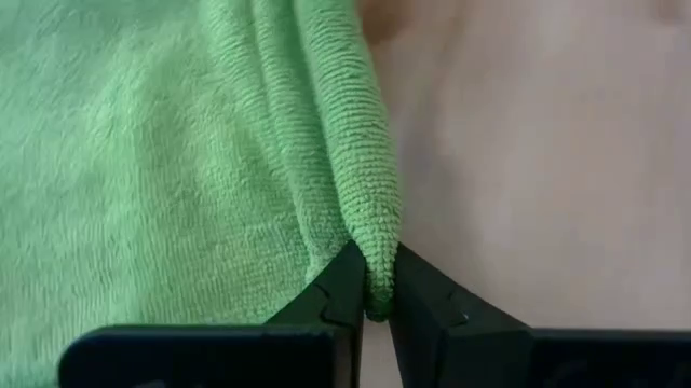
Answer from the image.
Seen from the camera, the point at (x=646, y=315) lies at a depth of 11.6 cm.
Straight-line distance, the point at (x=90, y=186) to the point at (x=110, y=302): 4.4 cm.
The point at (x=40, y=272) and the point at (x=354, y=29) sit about 13.4 cm from each other.
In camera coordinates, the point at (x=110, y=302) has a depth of 11.6 cm.
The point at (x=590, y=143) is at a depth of 12.7 cm.
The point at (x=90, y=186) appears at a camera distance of 12.8 cm.
